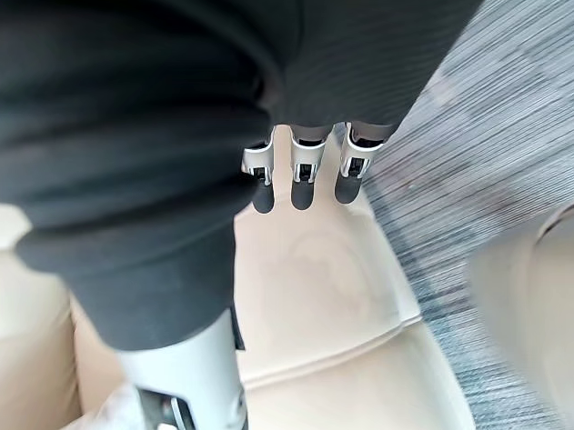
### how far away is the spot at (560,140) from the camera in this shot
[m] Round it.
0.44 m

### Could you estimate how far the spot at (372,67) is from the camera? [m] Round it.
0.07 m

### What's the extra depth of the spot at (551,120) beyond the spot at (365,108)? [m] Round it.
0.37 m

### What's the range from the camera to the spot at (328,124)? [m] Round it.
0.09 m

